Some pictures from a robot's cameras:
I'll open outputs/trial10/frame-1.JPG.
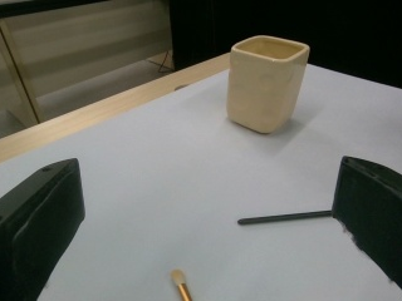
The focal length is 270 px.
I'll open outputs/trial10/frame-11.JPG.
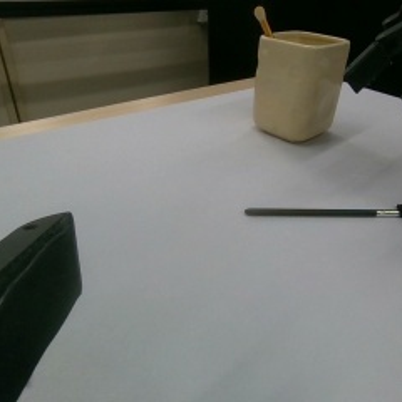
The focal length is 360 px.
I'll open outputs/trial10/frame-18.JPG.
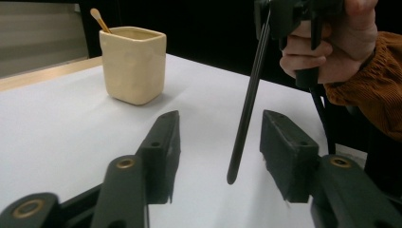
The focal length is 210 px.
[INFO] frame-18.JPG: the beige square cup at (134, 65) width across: 0.096 m
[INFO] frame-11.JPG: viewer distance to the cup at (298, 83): 0.389 m
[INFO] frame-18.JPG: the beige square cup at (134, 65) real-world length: 0.138 m
